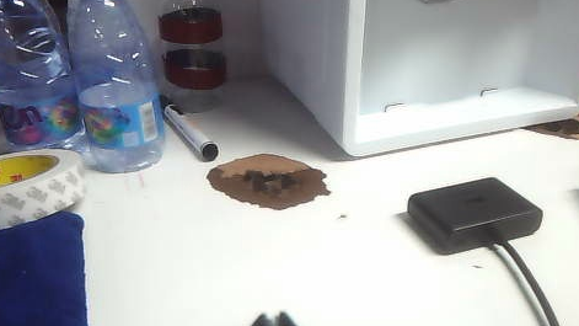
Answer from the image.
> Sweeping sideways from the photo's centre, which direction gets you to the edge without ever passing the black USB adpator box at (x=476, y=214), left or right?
Left
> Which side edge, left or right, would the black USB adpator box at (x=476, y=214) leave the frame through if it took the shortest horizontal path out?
Right
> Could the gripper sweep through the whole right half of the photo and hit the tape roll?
No
